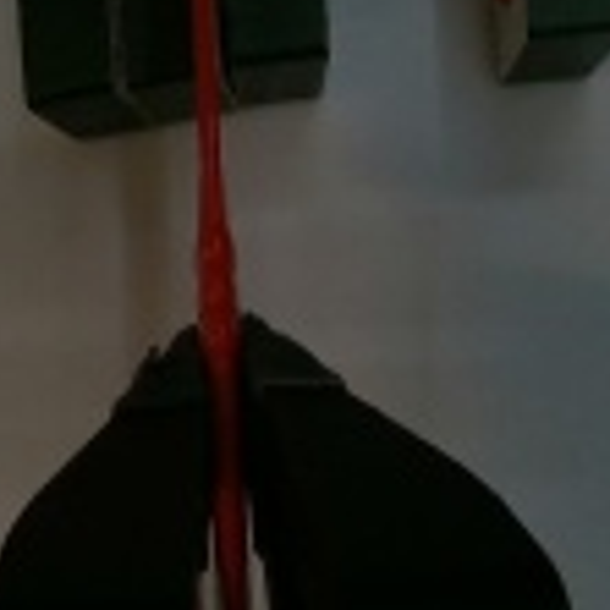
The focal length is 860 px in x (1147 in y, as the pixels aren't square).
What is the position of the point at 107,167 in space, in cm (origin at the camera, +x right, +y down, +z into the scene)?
(-5.2, -2.7, 22.2)

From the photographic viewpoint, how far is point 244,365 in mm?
117

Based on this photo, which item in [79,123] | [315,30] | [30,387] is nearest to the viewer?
[315,30]

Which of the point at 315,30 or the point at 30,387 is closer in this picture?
the point at 315,30

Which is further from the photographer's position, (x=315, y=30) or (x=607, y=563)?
(x=607, y=563)

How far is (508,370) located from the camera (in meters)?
0.214

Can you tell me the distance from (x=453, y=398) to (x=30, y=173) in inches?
4.63

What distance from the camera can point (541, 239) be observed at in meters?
0.214

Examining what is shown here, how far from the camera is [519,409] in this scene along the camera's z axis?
21.3cm

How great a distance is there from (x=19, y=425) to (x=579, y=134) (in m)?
0.151

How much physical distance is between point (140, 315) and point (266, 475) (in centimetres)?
12.4

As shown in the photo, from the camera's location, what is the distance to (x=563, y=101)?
21.5 centimetres

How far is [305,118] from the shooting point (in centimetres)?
21.9

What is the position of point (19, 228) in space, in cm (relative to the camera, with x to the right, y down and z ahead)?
(-7.7, -1.5, 22.4)

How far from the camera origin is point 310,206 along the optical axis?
0.218m

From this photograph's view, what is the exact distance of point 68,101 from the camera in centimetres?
17.8

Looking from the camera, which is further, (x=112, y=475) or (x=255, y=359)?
(x=255, y=359)

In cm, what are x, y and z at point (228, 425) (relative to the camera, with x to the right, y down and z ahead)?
(-1.1, 1.2, 11.7)

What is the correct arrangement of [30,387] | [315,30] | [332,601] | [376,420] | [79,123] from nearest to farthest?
1. [332,601]
2. [376,420]
3. [315,30]
4. [79,123]
5. [30,387]

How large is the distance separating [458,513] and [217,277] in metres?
0.054

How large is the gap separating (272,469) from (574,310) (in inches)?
5.19

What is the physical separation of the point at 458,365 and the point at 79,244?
0.325ft

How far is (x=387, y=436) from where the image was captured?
9.9 centimetres
